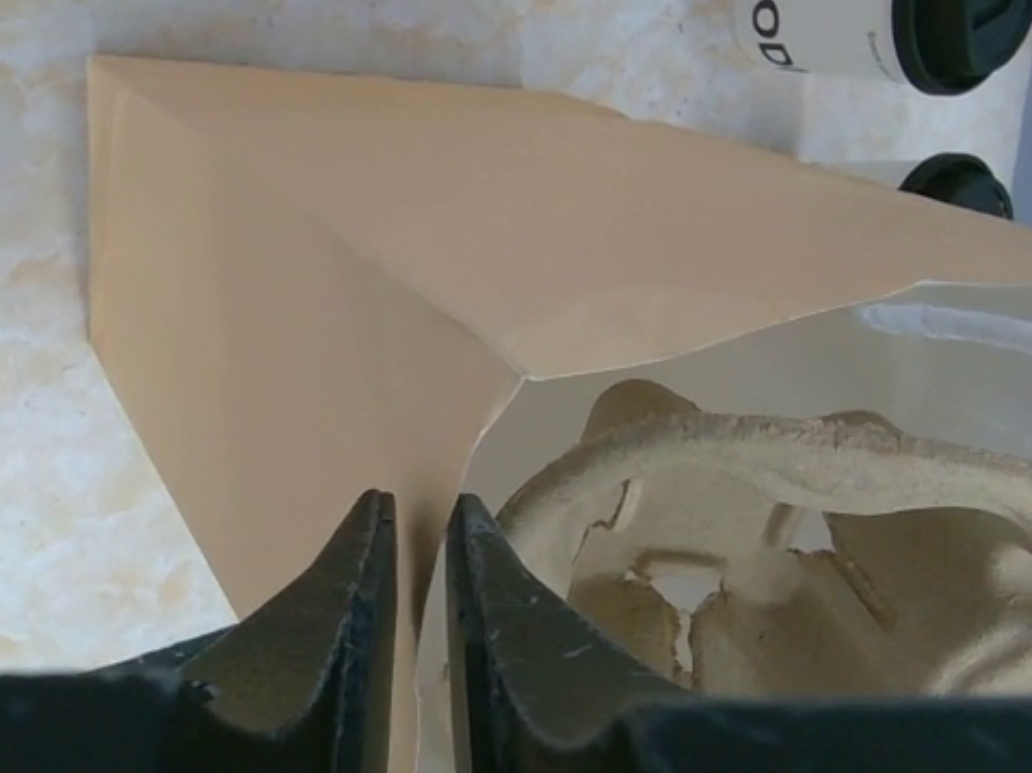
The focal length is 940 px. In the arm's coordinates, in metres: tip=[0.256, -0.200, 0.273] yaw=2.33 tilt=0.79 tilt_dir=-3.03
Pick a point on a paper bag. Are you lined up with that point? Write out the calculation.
Paper bag: pixel (401, 256)
Going straight down, the gripper lands at: (317, 452)
Error right in the picture ≈ 0.012 m
Error up in the picture ≈ 0.039 m
Picture right, in the arm's axes = (cos(yaw), sin(yaw)) = (cos(2.33), sin(2.33)) = (-0.688, 0.725)
Picture up, in the arm's axes = (-sin(yaw), cos(yaw)) = (-0.725, -0.688)
Move = error right × picture right + error up × picture up = 0.012 × (-0.688, 0.725) + 0.039 × (-0.725, -0.688) = (-0.037, -0.018) m
New position = tip + move = (0.256, -0.200) + (-0.037, -0.018) = (0.219, -0.218) m
Length of the move = √((-0.037)² + (-0.018)²) = 0.041 m
Lined up (within 0.02 m)? 0.041 ≥ 0.02, so no
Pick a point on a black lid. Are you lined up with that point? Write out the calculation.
Black lid: pixel (948, 178)
Going straight down, the gripper lands at: (317, 452)
Error right in the picture ≈ 0.379 m
Error up in the picture ≈ 0.042 m
Picture right, in the arm's axes = (cos(yaw), sin(yaw)) = (cos(2.33), sin(2.33)) = (-0.688, 0.725)
Picture up, in the arm's axes = (-sin(yaw), cos(yaw)) = (-0.725, -0.688)
Move = error right × picture right + error up × picture up = 0.379 × (-0.688, 0.725) + 0.042 × (-0.725, -0.688) = (-0.291, 0.246) m
New position = tip + move = (0.256, -0.200) + (-0.291, 0.246) = (-0.035, 0.046) m
Length of the move = √((-0.291)² + 0.246²) = 0.381 m
Lined up (within 0.02 m)? 0.381 ≥ 0.02, so no
